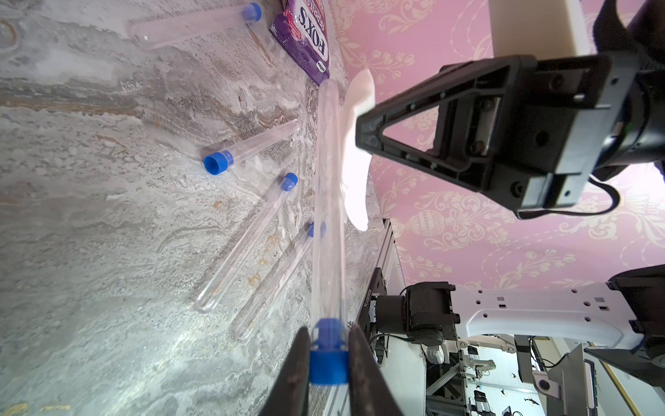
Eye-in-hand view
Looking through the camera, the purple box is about 32cm away.
